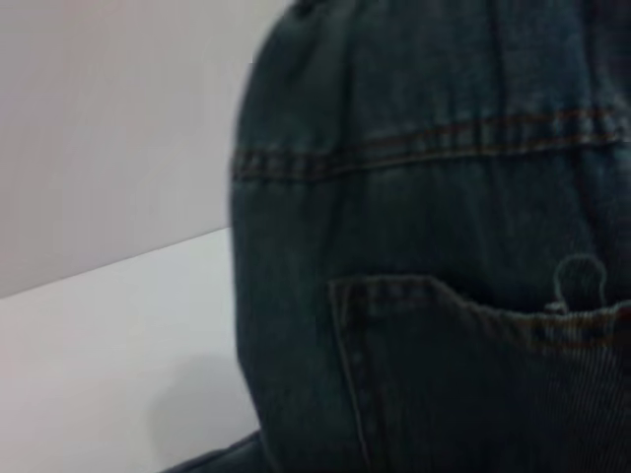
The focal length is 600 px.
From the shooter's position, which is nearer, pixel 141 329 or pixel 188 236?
pixel 141 329

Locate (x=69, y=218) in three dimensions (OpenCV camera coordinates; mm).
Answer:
(-167, -14, 421)

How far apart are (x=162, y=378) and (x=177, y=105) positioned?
0.240 m

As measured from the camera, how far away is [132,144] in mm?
451

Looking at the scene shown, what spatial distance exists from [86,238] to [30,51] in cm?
13.2

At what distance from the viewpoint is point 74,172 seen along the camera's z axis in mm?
417

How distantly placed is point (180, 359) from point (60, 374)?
62 mm

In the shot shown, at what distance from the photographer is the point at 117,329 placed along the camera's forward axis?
1.211 feet

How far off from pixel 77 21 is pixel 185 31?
0.297 ft

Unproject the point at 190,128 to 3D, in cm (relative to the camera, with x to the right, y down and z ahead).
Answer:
(-9.7, -9.0, 49.3)

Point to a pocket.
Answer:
(473, 394)

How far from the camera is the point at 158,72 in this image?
45.2 centimetres

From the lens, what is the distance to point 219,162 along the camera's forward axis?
528 millimetres

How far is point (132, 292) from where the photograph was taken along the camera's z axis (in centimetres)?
42.4

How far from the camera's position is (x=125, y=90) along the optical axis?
1.421 ft

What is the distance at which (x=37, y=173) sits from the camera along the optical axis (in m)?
0.394
